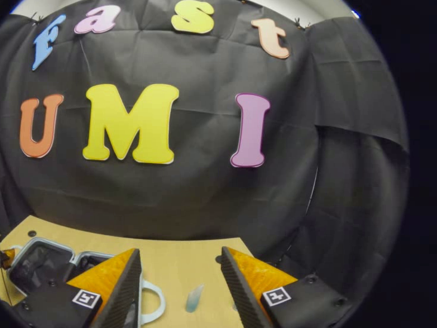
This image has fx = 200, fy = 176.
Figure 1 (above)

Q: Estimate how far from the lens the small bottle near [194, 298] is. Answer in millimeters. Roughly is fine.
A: 384 mm
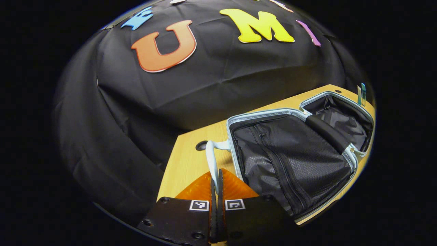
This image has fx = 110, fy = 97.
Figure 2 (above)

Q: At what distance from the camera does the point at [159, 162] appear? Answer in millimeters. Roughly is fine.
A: 489 mm
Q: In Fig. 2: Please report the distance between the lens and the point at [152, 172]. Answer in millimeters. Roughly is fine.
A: 391 mm
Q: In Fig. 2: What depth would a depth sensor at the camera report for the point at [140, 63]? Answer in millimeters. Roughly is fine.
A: 293 mm
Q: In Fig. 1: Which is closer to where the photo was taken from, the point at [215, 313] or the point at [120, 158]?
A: the point at [215, 313]
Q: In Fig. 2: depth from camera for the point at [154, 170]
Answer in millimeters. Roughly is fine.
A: 403 mm
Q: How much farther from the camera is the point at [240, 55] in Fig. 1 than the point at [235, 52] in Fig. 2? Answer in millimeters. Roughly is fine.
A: 411 mm
